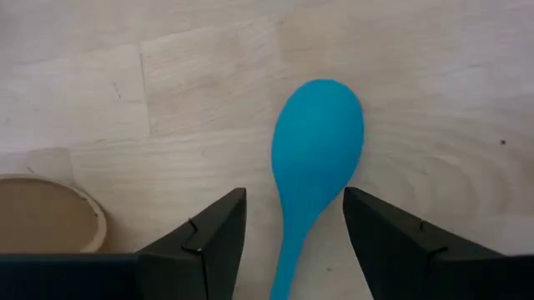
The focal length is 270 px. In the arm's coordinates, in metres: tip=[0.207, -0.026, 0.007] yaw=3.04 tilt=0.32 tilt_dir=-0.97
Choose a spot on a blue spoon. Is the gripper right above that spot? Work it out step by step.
Blue spoon: pixel (317, 158)
Where the gripper would land: (294, 197)
Gap right in the image ≈ 0.008 m
Gap up in the image ≈ 0.016 m
Image right, in the arm's axes = (cos(yaw), sin(yaw)) = (cos(3.04), sin(3.04)) = (-0.995, 0.101)
Image up, in the arm's axes = (-sin(yaw), cos(yaw)) = (-0.101, -0.995)
Move = gap right * image right + gap up * image up = 0.008 * (-0.995, 0.101) + 0.016 * (-0.101, -0.995) = (-0.010, -0.015) m
New position = tip + move = (0.207, -0.026) + (-0.010, -0.015) = (0.197, -0.041) m
Length of the move = sqrt((-0.010)^2 + (-0.015)^2) = 0.018 m
Lined up (within 0.02 m)? 0.018 < 0.02, so yes
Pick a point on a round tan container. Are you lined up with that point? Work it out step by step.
Round tan container: pixel (46, 221)
Where the gripper would land: (294, 197)
Gap right in the image ≈ -0.109 m
Gap up in the image ≈ -0.014 m
Image right, in the arm's axes = (cos(yaw), sin(yaw)) = (cos(3.04), sin(3.04)) = (-0.995, 0.101)
Image up, in the arm's axes = (-sin(yaw), cos(yaw)) = (-0.101, -0.995)
Move = gap right * image right + gap up * image up = -0.109 * (-0.995, 0.101) + (-0.014) * (-0.101, -0.995) = (0.110, 0.003) m
New position = tip + move = (0.207, -0.026) + (0.110, 0.003) = (0.317, -0.023) m
Length of the move = sqrt(0.110^2 + 0.003^2) = 0.110 m
Lined up (within 0.02 m)? 0.110 >= 0.02, so no
